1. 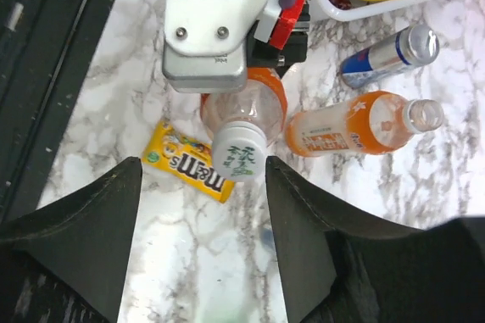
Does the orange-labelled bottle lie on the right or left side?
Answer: Right
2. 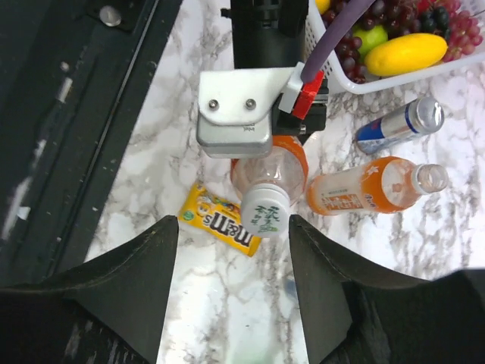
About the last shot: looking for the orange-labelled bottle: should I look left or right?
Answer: Right
